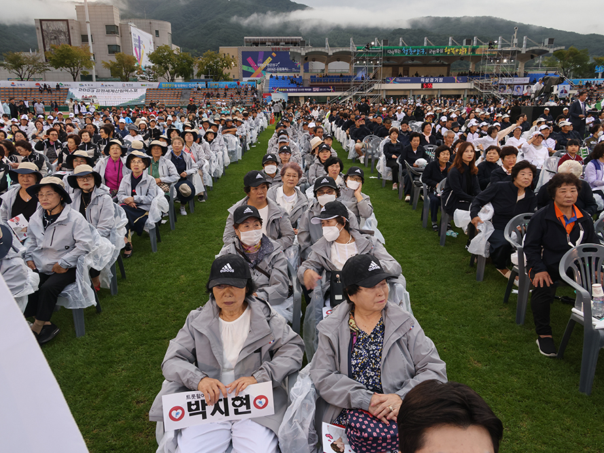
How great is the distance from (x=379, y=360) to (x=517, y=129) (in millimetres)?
9279

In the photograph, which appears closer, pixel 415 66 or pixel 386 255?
pixel 386 255

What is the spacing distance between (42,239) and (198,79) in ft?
222

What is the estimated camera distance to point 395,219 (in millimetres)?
7966

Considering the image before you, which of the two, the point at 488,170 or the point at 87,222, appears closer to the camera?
the point at 87,222

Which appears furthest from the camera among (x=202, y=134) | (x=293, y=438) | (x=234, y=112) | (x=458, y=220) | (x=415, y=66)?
(x=415, y=66)

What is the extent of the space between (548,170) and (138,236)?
764 centimetres

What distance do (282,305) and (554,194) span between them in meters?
2.77

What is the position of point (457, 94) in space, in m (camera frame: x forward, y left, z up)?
(55.68, -21.39, 18.12)

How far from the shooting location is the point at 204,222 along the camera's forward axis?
801 centimetres

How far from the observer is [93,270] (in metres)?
4.71

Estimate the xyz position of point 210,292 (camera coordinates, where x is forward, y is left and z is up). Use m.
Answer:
(2.58, 0.58, -0.42)

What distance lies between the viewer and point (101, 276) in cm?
488

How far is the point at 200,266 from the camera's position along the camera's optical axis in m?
5.94

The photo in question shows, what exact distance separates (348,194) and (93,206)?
3.23m

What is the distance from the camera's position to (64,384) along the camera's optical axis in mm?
3526

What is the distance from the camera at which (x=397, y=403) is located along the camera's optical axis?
7.26 ft

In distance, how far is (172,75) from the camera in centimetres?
6278

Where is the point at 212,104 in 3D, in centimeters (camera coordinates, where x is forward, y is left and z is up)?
(3965, 874, 1193)

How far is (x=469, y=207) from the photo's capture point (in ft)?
19.7

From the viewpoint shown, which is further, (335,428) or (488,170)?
(488,170)

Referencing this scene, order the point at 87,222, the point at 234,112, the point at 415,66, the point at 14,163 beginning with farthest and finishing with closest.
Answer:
the point at 415,66, the point at 234,112, the point at 14,163, the point at 87,222

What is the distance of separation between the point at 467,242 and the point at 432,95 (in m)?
54.4
